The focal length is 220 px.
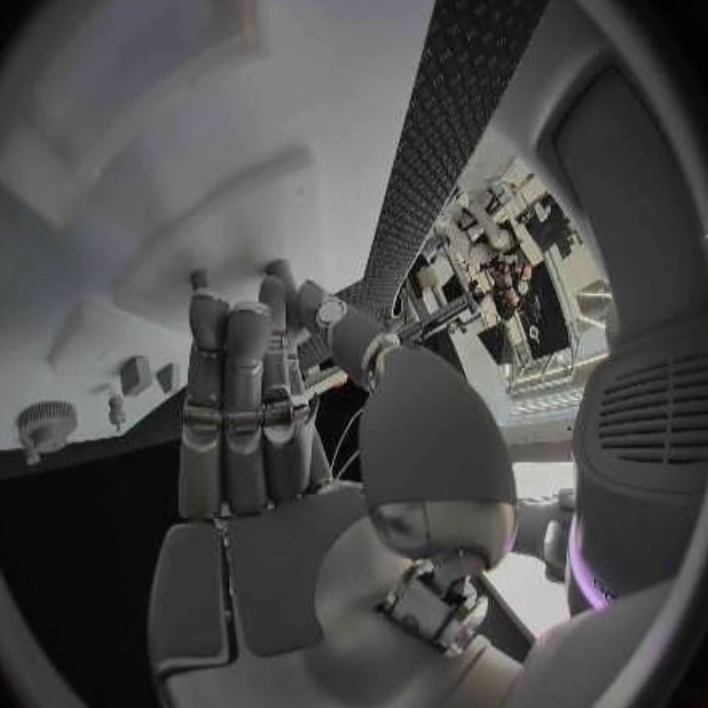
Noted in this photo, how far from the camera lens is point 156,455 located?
627 millimetres

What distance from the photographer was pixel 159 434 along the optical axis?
1.027 ft

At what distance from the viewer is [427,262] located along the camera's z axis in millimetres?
1217

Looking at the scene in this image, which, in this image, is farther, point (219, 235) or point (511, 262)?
point (511, 262)

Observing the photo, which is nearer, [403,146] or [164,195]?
[164,195]

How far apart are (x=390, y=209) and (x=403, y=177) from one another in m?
0.03

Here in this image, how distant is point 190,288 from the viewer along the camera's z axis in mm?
95

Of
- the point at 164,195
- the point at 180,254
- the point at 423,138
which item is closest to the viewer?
the point at 164,195

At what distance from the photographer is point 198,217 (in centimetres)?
6.9

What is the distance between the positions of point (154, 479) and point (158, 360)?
0.88 m

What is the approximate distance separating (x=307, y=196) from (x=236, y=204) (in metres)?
0.04

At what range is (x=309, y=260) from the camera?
152 millimetres

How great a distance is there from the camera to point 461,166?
0.472ft

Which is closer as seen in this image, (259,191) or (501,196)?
(259,191)

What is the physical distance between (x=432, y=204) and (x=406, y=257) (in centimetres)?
9.2

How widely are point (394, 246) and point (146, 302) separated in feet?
0.73

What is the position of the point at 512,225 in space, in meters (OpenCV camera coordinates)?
(1.773, -1.142, 1.878)

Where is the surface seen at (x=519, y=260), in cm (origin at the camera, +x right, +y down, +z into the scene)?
(192.9, -87.2, 201.6)

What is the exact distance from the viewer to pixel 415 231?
217 mm

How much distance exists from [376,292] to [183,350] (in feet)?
0.89

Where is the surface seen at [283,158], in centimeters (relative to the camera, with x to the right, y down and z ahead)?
(-2.8, -6.6, 7.3)

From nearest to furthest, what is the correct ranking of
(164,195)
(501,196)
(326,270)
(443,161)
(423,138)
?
(164,195), (423,138), (443,161), (326,270), (501,196)

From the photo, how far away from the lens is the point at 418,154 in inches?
4.54
